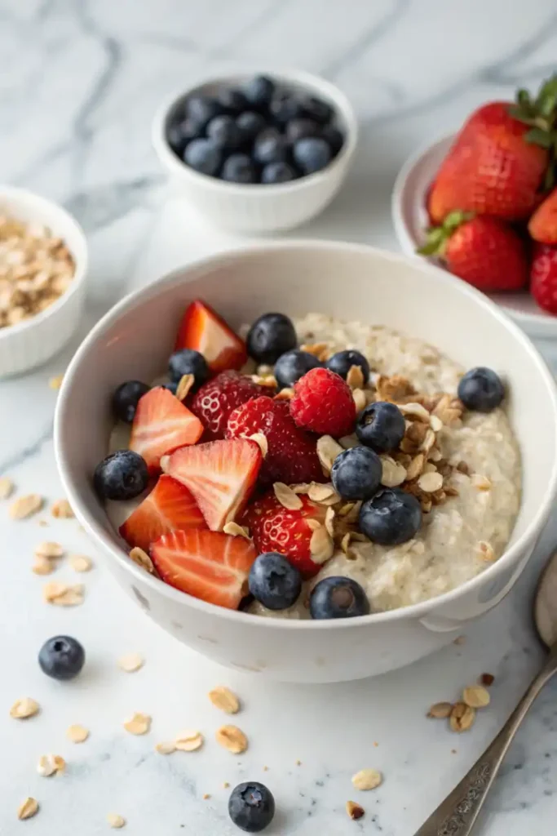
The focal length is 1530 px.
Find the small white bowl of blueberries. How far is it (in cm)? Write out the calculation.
Pixel: (258, 148)
Edge pixels: (156, 151), (355, 143)
Span in the image = sqrt((355 - 156)**2 + (151 - 143)**2) = 199 px
Physical span ~ 8.0 cm
Depth = focal length * physical span / span in the image = 1530 * 8.0 / 199 = 61.5 cm
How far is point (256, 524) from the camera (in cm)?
47.0
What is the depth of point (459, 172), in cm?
60.2
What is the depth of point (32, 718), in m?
0.477
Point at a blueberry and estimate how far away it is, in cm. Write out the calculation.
Pixel: (390, 517)
Edge pixels: (359, 526), (420, 508)
Span in the image = sqrt((420 - 359)**2 + (526 - 508)**2) = 64 px
Physical span ~ 1.9 cm
Depth = focal length * physical span / span in the image = 1530 * 1.9 / 64 = 45.4 cm
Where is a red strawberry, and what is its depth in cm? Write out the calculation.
Pixel: (479, 251)
Edge pixels: (430, 229), (527, 273)
Span in the image = sqrt((527 - 430)**2 + (273 - 229)**2) = 107 px
Physical span ~ 4.1 cm
Depth = focal length * physical span / span in the image = 1530 * 4.1 / 107 = 58.6 cm
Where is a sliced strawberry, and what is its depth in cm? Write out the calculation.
Pixel: (205, 564)
Edge pixels: (151, 549), (247, 577)
Span in the image = sqrt((247 - 151)**2 + (577 - 549)**2) = 100 px
Physical span ~ 3.0 cm
Depth = focal length * physical span / span in the image = 1530 * 3.0 / 100 = 45.9 cm
